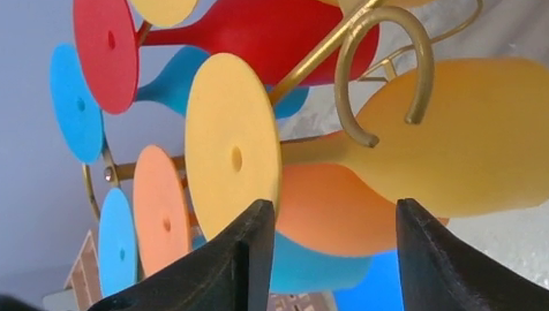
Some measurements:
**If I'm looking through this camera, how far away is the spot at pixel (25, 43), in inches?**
18.1

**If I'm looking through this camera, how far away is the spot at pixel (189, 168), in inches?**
8.3

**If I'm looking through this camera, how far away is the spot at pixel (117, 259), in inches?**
12.2

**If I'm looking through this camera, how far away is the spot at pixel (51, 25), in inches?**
17.8

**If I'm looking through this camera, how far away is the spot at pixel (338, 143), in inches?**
7.9

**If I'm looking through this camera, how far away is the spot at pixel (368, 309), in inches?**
24.5

